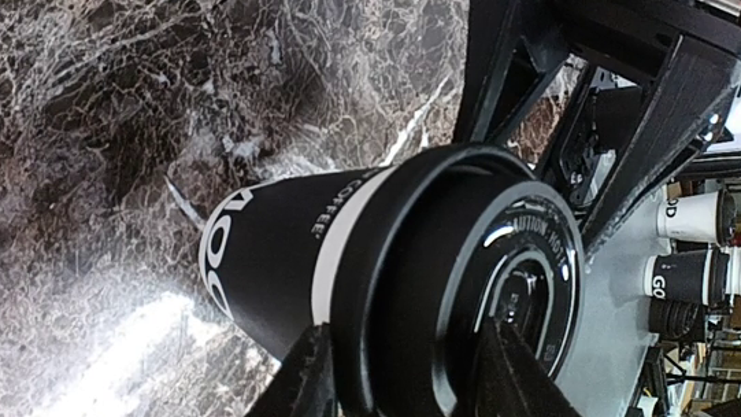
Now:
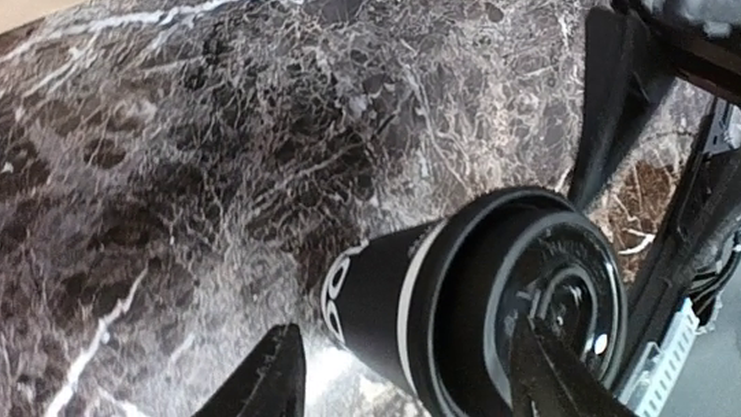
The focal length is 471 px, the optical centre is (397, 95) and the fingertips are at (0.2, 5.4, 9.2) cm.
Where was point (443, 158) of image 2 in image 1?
[299, 43]
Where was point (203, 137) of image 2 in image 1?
out of view
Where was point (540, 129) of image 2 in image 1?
[418, 28]
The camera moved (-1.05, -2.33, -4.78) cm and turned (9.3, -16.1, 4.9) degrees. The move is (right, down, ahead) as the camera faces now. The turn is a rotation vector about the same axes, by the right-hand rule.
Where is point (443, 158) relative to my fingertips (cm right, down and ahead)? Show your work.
Match in image 1: (299, 43)
Lens distortion: small
With the camera's turn undone = (299, 43) rotated by (-9.3, 16.1, -4.9) degrees = (432, 123)
Shift in y = 123 - 158 = -35 px
Pixels from centre = 123 - 95 = 28 px
Depth = (focal length · move down - pixels from centre · move ahead) / shift = (471 · (-2.33) - 28 · (-4.78)) / (-35) = (-1097.43 - (-133.84)) / (-35) = -963.59 / (-35) = 27.5 cm
Right of the camera = (x - centre x) · depth / focal length = (443 - 397) · 27.5 / 471 = 2.7 cm
Down from the camera = (y - centre y) · depth / focal length = (158 - 95) · 27.5 / 471 = 3.7 cm
From the fingertips = (right, down, depth) - fingertips = (2.7, 3.7, 27.5) - (0.2, 5.4, 9.2) = (2.5, -1.7, 18.3) cm
Would the fingertips close on that exact spot? no
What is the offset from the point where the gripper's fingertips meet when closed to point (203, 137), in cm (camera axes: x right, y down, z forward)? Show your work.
Match in image 1: out of view, so can't triangulate
Depth ≈ 20.7 cm
Right of the camera ≈ -9.1 cm
Down from the camera ≈ 2.0 cm
From the fingertips = (right, down, depth) - fingertips = (-9.1, 2.0, 20.7) - (0.2, 5.4, 9.2) = (-9.3, -3.4, 11.5) cm
Would the fingertips close on that exact spot? no
